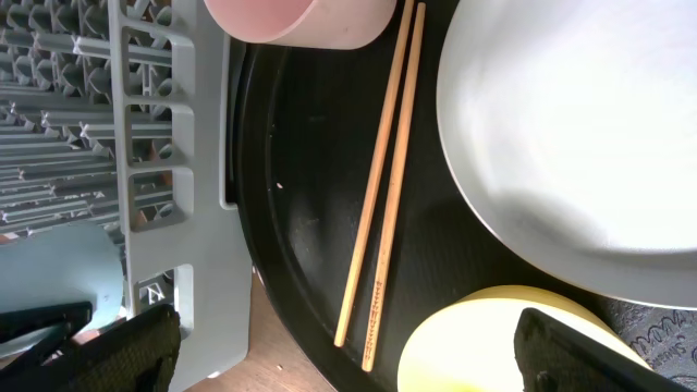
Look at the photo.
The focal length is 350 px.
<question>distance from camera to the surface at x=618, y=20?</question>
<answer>The distance from the camera to the surface at x=618, y=20 comes out to 154 millimetres.</answer>
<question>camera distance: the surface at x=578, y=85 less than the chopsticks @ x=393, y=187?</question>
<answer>Yes</answer>
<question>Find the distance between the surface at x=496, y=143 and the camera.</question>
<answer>From the lens, the surface at x=496, y=143 is about 187 millimetres away.</answer>
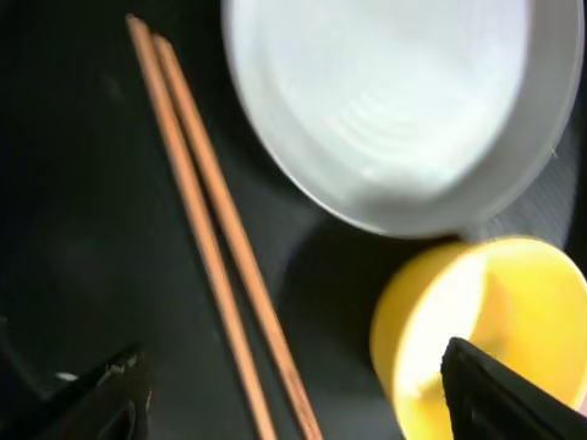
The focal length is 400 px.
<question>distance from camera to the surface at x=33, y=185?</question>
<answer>The distance from the camera to the surface at x=33, y=185 comes out to 165 millimetres.</answer>
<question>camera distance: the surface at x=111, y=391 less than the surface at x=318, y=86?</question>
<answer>Yes</answer>
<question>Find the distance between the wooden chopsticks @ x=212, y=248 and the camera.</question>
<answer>From the lens, the wooden chopsticks @ x=212, y=248 are about 184 millimetres away.</answer>
